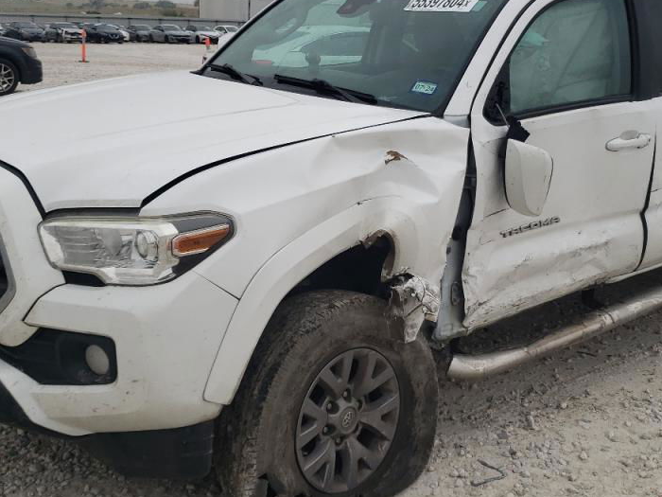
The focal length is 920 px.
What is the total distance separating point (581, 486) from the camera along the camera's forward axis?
11.5 ft

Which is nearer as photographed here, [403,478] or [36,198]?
[36,198]

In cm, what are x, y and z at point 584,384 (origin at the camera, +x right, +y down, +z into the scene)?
(123, 66, 442)

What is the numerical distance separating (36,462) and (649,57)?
3076 millimetres

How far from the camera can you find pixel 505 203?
3.46m

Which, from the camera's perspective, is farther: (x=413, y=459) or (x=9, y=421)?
(x=413, y=459)

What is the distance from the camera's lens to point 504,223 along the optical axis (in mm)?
3495

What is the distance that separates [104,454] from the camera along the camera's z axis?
113 inches

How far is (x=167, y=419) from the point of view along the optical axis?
276cm

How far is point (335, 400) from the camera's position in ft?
10.2

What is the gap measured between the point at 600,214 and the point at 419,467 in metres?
1.32

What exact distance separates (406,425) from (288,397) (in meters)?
0.59

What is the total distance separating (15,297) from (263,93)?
1336mm

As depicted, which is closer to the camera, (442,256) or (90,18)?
(442,256)

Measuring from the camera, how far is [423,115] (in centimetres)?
329

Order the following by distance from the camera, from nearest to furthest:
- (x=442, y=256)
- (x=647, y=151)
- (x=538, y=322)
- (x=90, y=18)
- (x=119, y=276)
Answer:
(x=119, y=276), (x=442, y=256), (x=647, y=151), (x=538, y=322), (x=90, y=18)

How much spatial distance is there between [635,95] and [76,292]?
2.55m

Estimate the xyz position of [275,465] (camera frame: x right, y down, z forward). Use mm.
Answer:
(-171, 679, 2963)

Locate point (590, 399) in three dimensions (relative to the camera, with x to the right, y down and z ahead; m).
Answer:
(1.21, 0.70, 4.25)

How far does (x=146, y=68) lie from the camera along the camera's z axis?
86.9 feet

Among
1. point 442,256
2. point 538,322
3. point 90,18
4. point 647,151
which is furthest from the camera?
point 90,18

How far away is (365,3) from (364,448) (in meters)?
1.97

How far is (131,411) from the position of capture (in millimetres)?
2727
